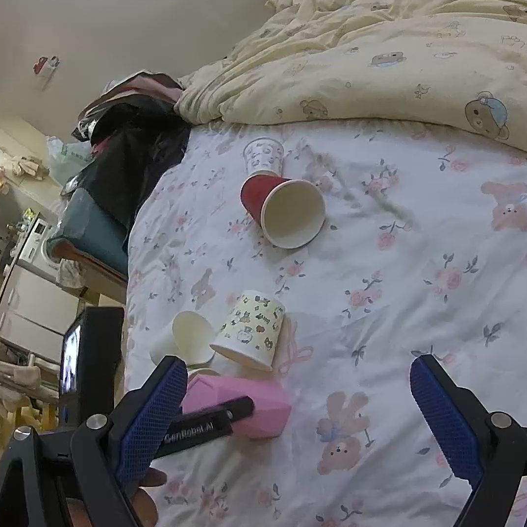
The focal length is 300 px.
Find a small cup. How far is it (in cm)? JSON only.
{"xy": [249, 334], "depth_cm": 29.5}
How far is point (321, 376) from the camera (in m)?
0.286
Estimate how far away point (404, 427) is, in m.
0.216
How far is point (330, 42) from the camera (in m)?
0.537
